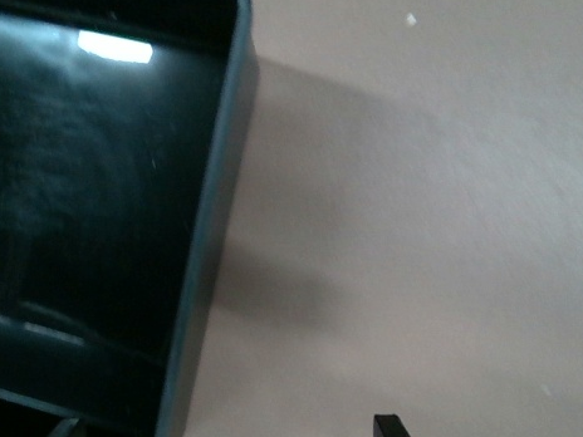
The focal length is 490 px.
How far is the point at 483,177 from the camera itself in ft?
0.793

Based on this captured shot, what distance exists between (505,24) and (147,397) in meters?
0.261

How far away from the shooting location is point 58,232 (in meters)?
0.255

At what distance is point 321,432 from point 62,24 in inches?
10.05

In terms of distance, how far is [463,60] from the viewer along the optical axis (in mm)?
234

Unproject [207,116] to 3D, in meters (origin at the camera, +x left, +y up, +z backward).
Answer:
(0.042, 0.050, -0.241)

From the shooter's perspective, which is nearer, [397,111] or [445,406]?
[397,111]

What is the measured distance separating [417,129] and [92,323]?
0.654 ft

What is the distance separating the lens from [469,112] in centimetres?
23.8

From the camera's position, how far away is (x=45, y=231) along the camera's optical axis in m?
0.255

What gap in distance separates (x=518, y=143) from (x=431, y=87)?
0.161ft

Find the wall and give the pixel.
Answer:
[211, 234]

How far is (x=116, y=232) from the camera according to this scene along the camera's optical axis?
0.253m

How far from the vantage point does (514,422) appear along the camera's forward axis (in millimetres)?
260

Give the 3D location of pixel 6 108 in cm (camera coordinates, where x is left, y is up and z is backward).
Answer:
(14.8, 5.7, -24.7)

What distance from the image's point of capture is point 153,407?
26.3cm

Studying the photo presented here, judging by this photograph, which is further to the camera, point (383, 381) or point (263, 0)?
point (383, 381)

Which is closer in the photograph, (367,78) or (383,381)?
(367,78)
